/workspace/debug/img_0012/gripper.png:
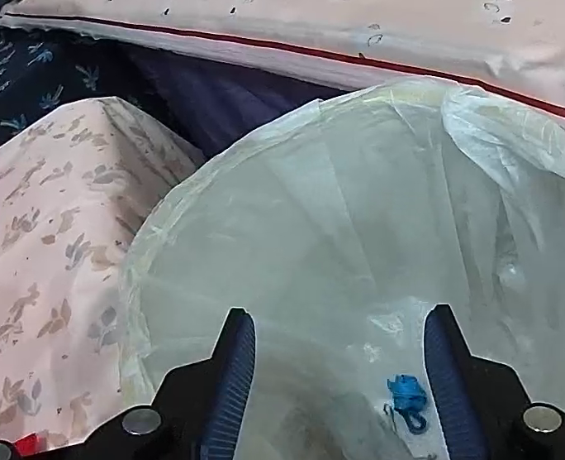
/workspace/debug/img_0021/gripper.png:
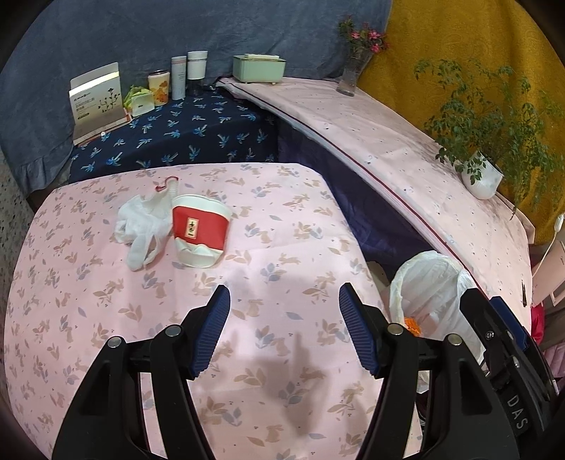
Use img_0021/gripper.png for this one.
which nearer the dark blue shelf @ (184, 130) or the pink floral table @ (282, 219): pink floral table
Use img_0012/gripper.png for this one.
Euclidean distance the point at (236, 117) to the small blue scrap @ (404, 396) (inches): 22
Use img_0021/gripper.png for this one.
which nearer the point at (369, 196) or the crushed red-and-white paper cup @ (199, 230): crushed red-and-white paper cup @ (199, 230)
